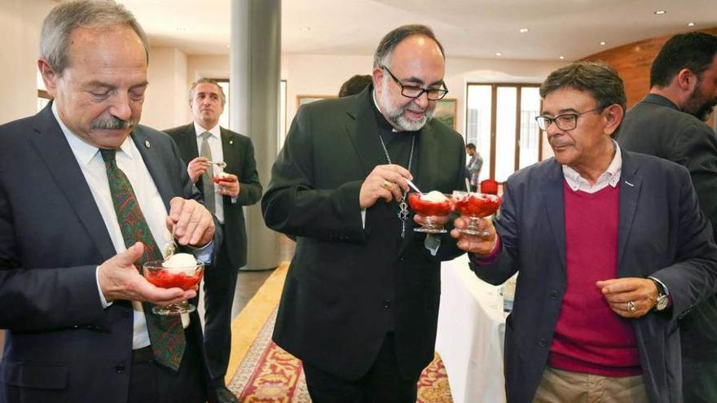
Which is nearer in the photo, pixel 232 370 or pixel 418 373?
pixel 418 373

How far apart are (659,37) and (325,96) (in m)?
7.90

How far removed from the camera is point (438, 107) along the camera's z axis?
47.4ft

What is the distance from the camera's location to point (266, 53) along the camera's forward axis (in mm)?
7121

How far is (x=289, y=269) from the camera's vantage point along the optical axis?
2.09 m

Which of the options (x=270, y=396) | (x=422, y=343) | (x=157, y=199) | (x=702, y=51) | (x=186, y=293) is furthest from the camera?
(x=270, y=396)

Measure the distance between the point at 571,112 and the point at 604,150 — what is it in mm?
184

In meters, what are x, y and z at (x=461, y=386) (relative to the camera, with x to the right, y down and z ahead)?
(0.58, 1.03, 2.96)

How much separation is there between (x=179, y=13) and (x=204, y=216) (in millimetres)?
9734

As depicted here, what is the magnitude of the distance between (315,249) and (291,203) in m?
0.21

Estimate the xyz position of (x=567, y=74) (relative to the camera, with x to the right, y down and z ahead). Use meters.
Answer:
(0.74, -0.45, 1.89)

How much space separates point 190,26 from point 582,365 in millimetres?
11183

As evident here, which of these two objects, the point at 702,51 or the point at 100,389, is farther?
the point at 702,51

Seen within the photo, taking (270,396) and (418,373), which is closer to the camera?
(418,373)

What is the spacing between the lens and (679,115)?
7.80 ft

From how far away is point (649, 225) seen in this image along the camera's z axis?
1.78 metres

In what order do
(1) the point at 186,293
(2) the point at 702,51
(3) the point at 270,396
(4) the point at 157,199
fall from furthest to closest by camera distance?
(3) the point at 270,396 > (2) the point at 702,51 > (4) the point at 157,199 > (1) the point at 186,293

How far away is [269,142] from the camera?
7.35 meters

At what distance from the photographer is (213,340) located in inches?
130

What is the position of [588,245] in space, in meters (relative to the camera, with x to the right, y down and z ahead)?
(0.79, 0.15, 1.81)

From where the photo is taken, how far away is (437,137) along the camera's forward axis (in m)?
2.06

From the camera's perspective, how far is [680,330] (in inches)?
92.0

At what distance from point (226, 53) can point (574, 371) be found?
45.9 feet
